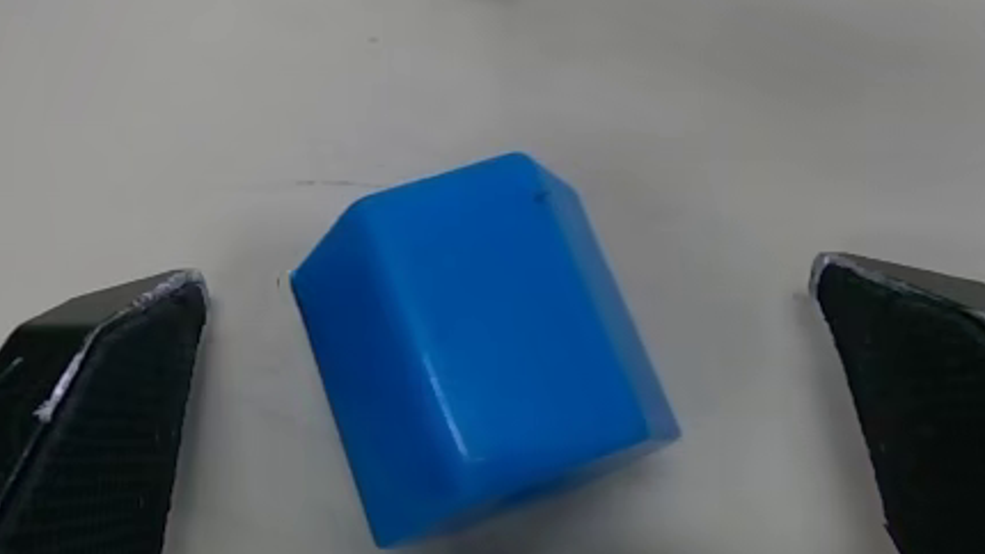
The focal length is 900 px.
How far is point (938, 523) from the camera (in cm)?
7.7
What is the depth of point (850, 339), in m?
0.09
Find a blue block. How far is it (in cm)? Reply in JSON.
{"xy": [484, 365], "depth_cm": 7.6}
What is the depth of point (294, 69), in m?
0.12
